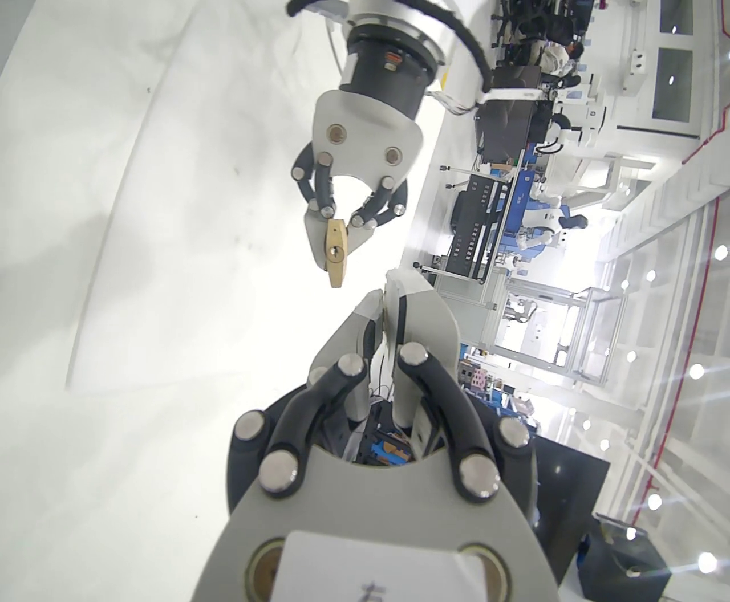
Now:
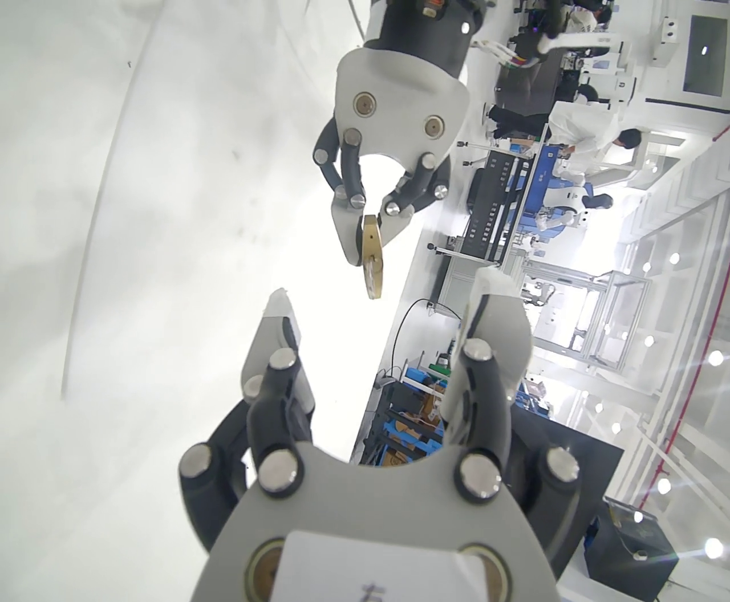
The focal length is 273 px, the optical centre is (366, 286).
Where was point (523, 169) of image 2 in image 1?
[502, 191]
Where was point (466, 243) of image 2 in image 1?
[450, 262]
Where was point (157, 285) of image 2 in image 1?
[160, 284]
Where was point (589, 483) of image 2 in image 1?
[580, 501]
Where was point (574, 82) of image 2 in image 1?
[548, 111]
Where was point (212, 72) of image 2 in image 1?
[217, 102]
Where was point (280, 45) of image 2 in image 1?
[275, 80]
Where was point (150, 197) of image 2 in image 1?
[159, 205]
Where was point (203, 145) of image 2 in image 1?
[207, 162]
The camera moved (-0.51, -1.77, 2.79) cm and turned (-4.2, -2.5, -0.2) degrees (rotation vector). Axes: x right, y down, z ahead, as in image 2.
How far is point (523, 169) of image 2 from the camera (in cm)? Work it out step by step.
Same point in image 1: (502, 191)
Lens distortion: small
Corrected for the turn = (502, 191) rotated by (4.2, 2.5, 0.2) degrees = (522, 166)
Parallax in y = 166 - 169 = -3 px, too small to triangulate
Depth by eye: about 258.0 cm
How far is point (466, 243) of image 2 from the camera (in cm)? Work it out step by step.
Same point in image 1: (450, 262)
Lens distortion: small
Corrected for the turn = (450, 262) rotated by (4.2, 2.5, 0.2) degrees = (464, 241)
Parallax in x = 464 - 466 = -2 px, too small to triangulate
Depth by eye: about 271.3 cm
